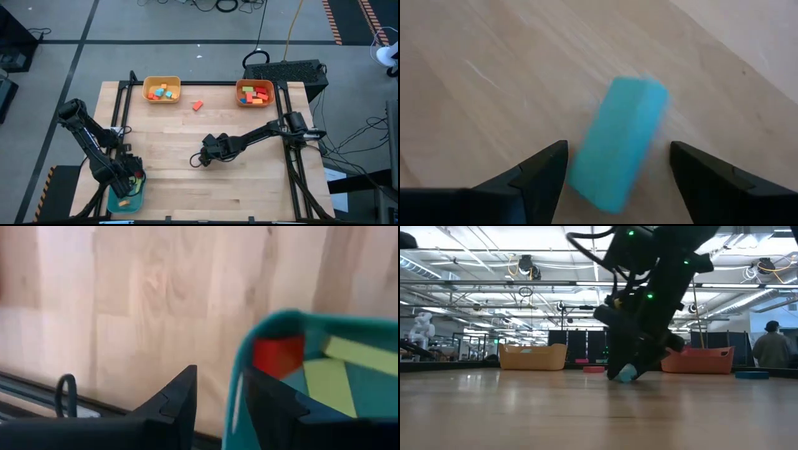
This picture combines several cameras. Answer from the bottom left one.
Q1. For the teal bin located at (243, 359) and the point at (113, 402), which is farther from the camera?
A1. The point at (113, 402).

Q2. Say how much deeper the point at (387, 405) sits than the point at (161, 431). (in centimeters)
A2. 12.5 centimetres.

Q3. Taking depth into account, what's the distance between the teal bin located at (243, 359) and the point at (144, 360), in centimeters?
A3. 14.3 centimetres.

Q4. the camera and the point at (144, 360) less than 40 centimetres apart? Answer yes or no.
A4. Yes.

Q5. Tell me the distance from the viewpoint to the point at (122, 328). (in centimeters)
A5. 24.7 centimetres.

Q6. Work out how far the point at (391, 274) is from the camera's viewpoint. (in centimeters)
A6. 16.1 centimetres.

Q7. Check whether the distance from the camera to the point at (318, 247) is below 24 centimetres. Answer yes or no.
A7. Yes.

